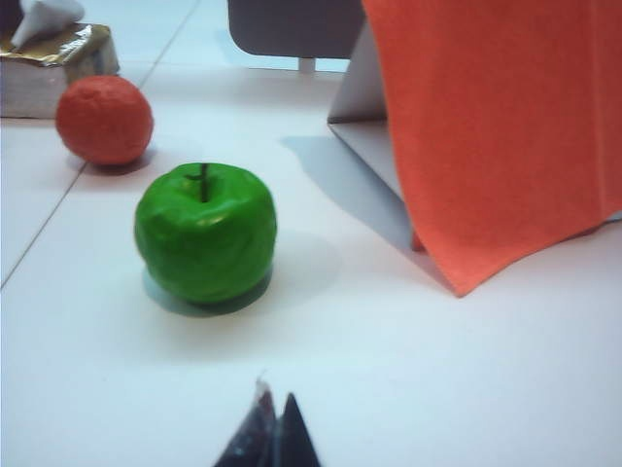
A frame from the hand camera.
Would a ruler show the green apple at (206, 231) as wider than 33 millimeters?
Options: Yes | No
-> Yes
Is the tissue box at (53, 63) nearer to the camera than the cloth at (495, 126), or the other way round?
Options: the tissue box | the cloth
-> the cloth
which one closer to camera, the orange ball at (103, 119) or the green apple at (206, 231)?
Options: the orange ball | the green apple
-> the green apple
